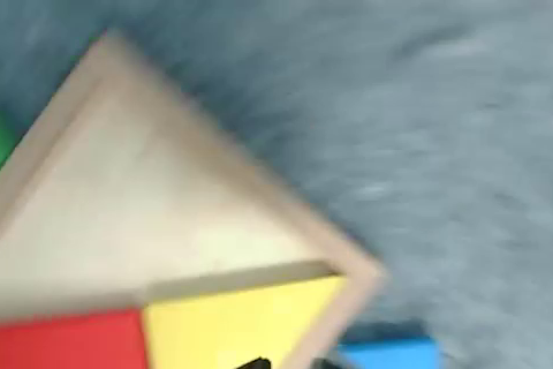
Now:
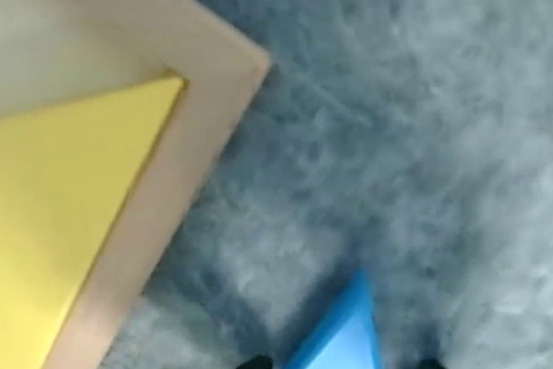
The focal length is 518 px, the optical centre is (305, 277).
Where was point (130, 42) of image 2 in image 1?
[325, 256]
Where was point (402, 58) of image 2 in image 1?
[438, 270]
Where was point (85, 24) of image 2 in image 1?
[306, 248]
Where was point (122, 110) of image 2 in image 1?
[316, 285]
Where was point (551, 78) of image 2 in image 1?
[504, 283]
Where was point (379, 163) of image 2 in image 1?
[427, 318]
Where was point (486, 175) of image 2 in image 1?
[479, 326]
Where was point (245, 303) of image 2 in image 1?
out of view
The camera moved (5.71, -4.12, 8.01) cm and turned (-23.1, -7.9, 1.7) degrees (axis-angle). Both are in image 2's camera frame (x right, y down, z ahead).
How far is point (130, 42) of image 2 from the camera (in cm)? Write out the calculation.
Match in image 1: (325, 256)
Lens distortion: small
Without the rotation = (325, 256) rotated by (23.1, 7.9, -1.7) degrees = (400, 26)
Parallax in x = 400 - 130 = 270 px
Pixels from centre = 400 - 305 = 95 px
Depth = (focal length * move right - pixels from centre * move ahead) / parallax = (518 * 5.71 - 95 * 8.01) / 270 = (2957.78 - 760.95) / 270 = 2196.83 / 270 = 8.1 cm
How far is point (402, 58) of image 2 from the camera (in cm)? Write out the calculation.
Match in image 1: (438, 270)
Lens distortion: small
Without the rotation = (438, 270) rotated by (23.1, 7.9, -1.7) degrees = (532, 35)
Parallax in x = 532 - 402 = 130 px
Pixels from centre = 532 - 305 = 227 px
Depth = (focal length * move right - pixels from centre * move ahead) / parallax = (518 * 5.71 - 227 * 8.01) / 130 = (2957.78 - 1818.27) / 130 = 1139.51 / 130 = 8.8 cm
